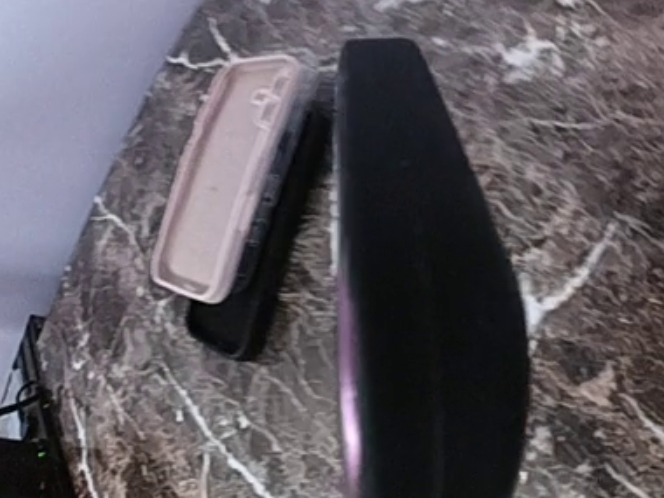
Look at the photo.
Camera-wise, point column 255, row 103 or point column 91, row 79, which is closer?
point column 255, row 103
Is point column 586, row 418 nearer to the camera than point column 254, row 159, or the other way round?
point column 586, row 418
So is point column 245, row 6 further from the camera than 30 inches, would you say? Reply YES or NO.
NO
